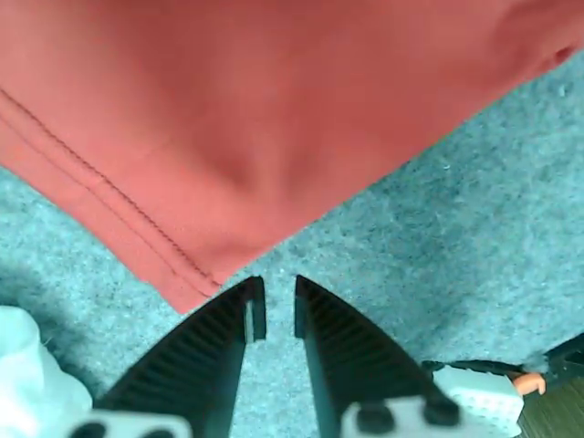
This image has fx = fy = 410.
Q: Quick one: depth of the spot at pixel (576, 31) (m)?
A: I'd estimate 0.132 m.
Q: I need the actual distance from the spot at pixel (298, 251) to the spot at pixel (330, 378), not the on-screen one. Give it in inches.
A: That's roughly 3.7 in.
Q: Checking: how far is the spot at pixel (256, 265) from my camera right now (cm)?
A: Approximately 17.7 cm.
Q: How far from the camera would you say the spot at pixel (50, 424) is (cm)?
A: That's 15.4 cm.
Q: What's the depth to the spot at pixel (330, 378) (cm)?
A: Its depth is about 8.5 cm.
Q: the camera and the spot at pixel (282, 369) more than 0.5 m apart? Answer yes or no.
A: No
